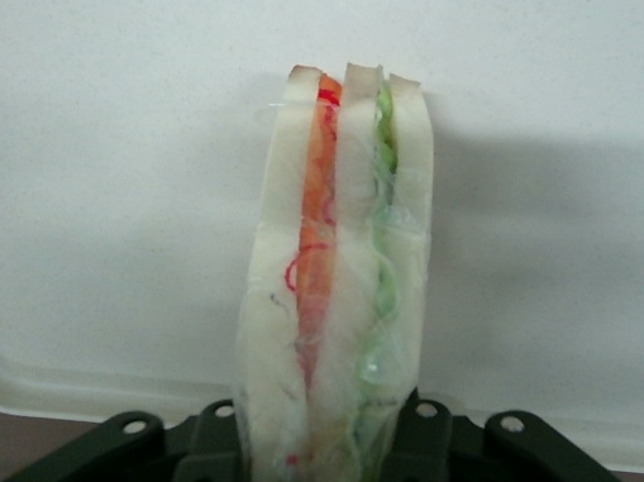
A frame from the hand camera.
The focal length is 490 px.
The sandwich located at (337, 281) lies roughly 5.6 centimeters from the fingertips.
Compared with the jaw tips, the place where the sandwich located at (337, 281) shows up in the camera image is higher.
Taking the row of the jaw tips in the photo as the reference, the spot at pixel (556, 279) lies above it.
